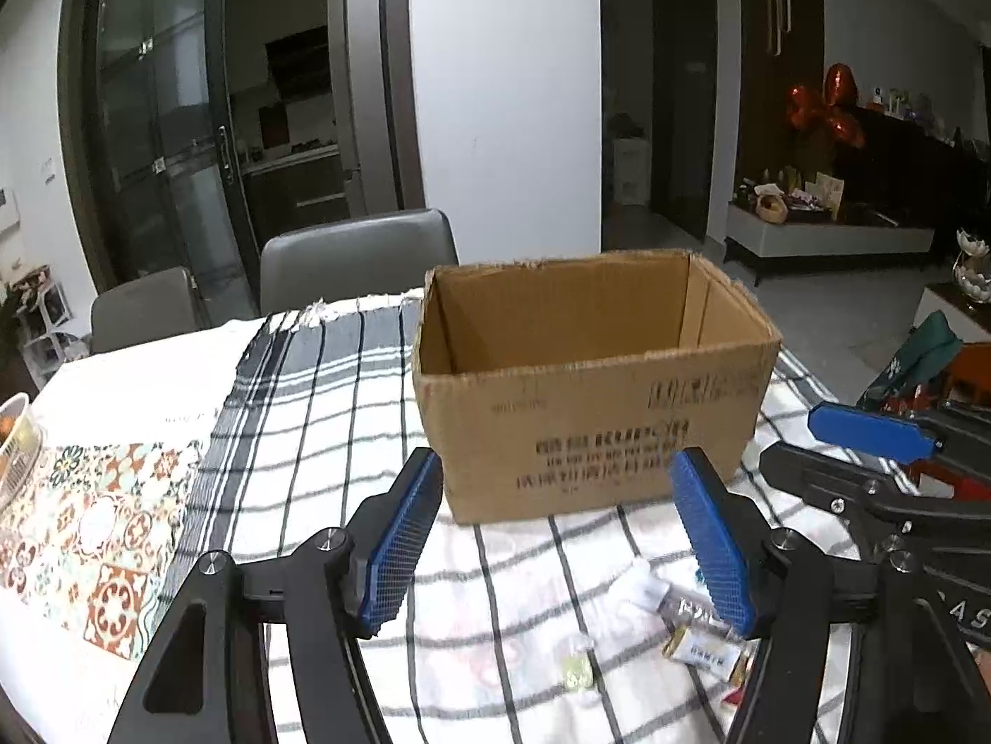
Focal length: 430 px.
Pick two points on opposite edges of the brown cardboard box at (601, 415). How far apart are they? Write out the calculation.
Actual size ≈ 20.1 cm
Edge pixels: (588, 258), (610, 505)
Apparent size = √((610 - 588)² + (505 - 258)²) = 248 px
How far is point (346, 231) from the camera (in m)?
0.665
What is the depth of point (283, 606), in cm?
6.1
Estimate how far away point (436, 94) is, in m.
1.124
